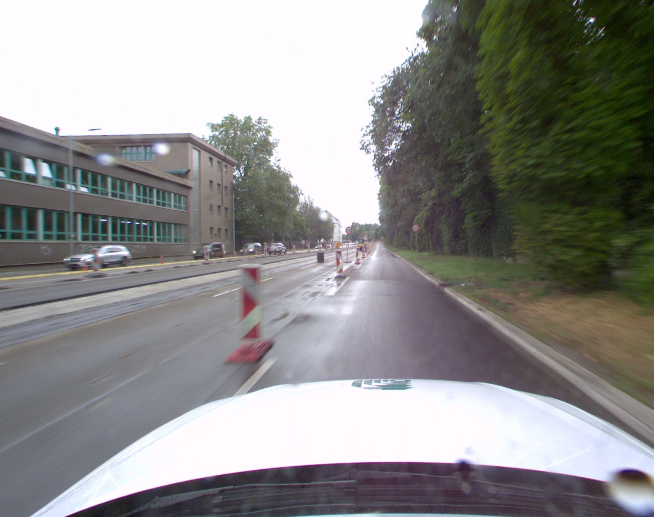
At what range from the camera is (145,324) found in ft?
24.1

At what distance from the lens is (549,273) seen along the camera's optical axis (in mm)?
6875

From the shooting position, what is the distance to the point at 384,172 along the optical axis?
1136 inches

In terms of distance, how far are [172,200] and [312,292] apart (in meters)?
43.4

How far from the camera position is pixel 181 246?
51401 mm

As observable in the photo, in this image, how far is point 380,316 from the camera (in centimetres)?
738

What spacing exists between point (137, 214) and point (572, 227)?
145 ft

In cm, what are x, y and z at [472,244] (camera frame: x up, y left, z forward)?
(92, -981, 2307)

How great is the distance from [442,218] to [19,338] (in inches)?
1157

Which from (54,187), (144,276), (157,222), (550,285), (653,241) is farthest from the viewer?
(157,222)

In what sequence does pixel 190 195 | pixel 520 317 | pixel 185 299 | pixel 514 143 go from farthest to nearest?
pixel 190 195
pixel 185 299
pixel 514 143
pixel 520 317

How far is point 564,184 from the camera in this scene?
643 cm

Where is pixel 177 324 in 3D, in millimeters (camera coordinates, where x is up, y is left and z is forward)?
(-1202, 2698, 7274)

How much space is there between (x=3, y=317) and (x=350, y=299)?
7.39 meters

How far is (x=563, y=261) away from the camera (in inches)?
256

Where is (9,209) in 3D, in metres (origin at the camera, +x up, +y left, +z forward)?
(4.36, 27.26, 35.84)

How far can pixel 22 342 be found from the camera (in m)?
6.16

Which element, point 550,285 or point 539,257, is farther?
point 550,285

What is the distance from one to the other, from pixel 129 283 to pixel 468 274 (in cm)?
1260

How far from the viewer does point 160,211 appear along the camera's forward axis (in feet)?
153

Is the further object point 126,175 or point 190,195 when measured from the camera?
point 190,195

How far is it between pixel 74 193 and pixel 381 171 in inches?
1050

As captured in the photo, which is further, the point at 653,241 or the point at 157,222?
the point at 157,222
